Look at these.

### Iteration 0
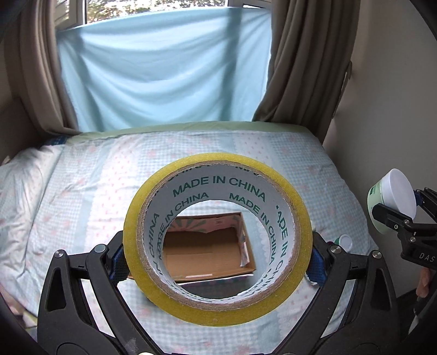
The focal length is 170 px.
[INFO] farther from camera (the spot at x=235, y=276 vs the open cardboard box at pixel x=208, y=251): the open cardboard box at pixel x=208, y=251
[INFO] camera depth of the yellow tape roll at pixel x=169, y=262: 41.9 centimetres

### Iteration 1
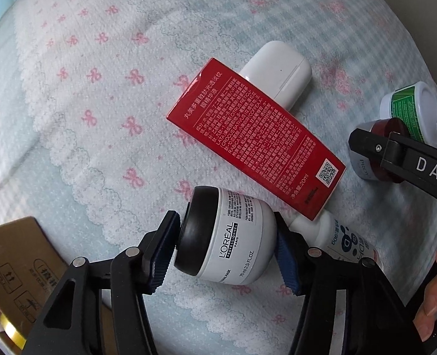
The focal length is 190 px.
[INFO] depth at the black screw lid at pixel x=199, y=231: 8.5 centimetres
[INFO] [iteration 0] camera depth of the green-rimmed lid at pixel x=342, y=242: 41.4 centimetres
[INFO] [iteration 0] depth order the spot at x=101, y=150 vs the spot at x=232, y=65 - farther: the spot at x=232, y=65
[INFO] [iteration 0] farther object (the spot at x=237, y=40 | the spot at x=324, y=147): the spot at x=324, y=147
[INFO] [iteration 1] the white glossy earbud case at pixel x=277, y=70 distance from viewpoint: 11.0 centimetres
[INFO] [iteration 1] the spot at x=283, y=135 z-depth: 9.4 centimetres
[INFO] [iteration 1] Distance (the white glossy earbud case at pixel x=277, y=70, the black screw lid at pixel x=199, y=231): 11.0 centimetres
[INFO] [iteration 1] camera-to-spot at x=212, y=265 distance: 8.6 centimetres
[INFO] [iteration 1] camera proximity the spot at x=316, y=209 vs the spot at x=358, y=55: the spot at x=316, y=209
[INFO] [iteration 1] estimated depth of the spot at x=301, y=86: 11.4 centimetres
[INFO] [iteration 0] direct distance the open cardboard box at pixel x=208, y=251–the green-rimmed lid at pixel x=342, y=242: 45.7 centimetres
